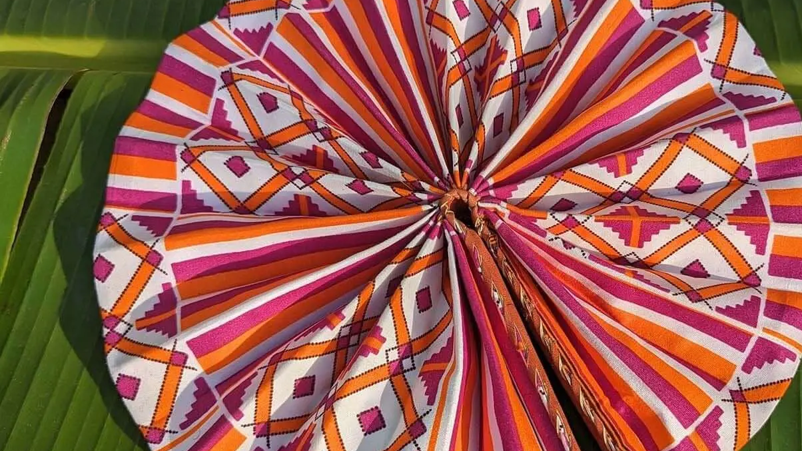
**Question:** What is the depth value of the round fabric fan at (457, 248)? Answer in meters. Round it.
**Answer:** 0.36 m

